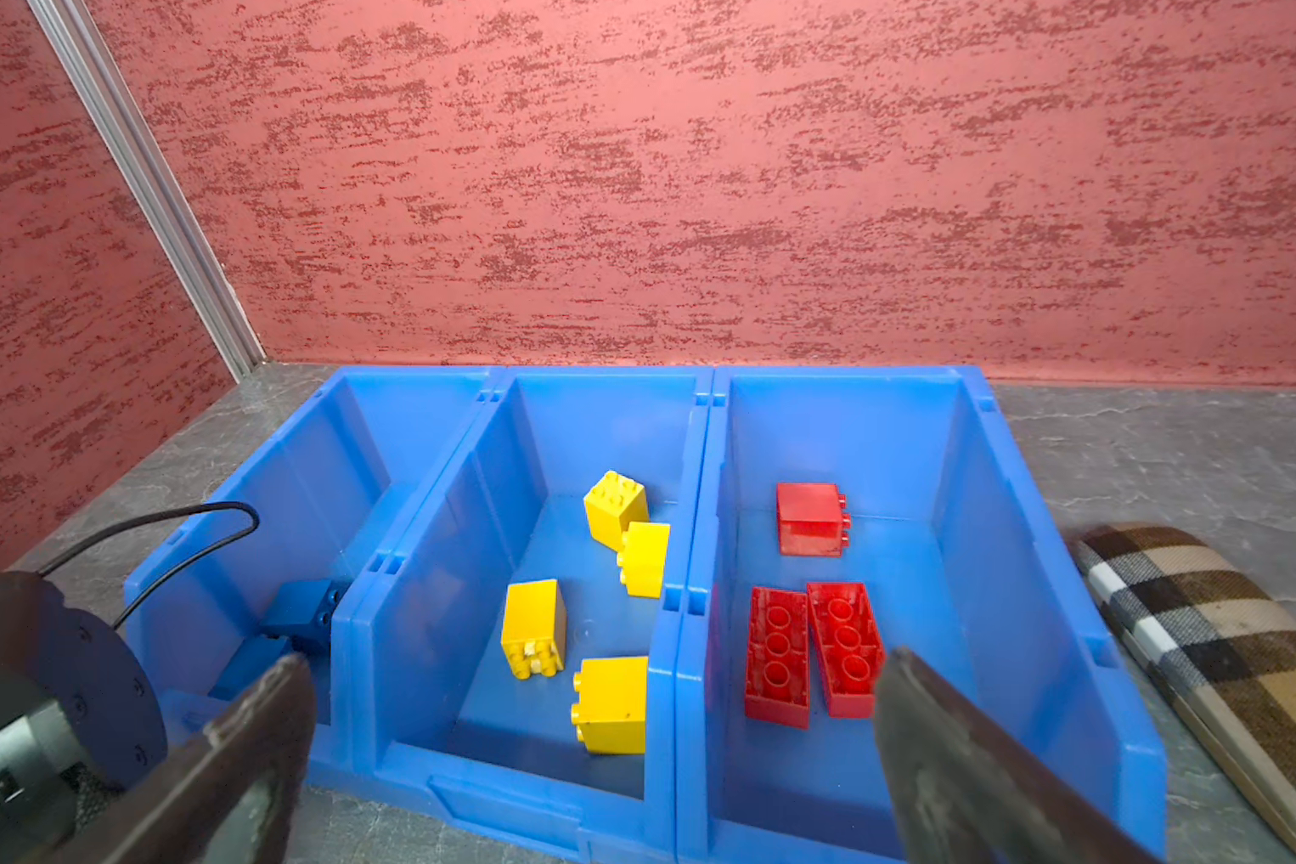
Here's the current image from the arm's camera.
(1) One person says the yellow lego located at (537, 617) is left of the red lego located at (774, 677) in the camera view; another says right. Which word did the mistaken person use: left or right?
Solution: Right
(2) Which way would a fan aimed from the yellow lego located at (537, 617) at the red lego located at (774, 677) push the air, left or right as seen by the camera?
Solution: Right
